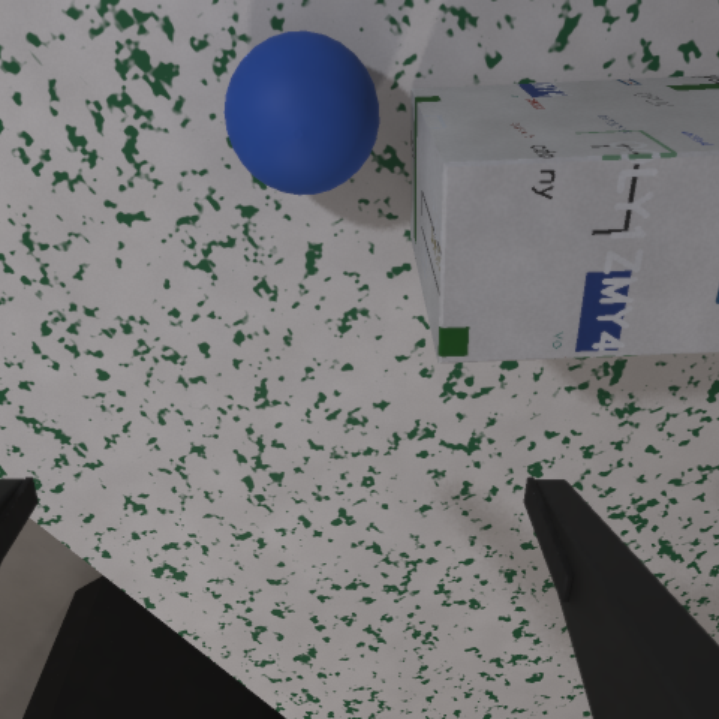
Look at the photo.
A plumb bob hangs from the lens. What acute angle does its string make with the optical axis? 31°
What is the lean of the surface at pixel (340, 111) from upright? 55°
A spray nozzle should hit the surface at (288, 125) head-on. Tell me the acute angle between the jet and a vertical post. 9°
